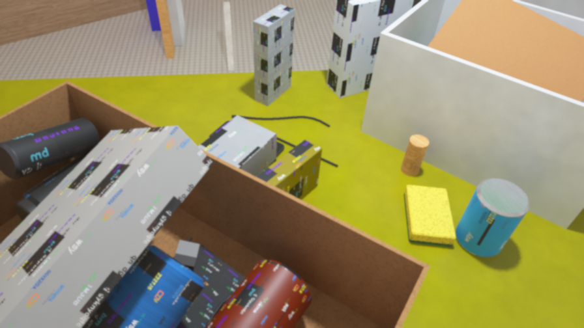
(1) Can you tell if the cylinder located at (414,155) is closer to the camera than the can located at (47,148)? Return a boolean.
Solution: False
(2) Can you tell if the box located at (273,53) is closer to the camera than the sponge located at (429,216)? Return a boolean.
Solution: False
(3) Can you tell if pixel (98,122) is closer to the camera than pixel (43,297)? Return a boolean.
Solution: False
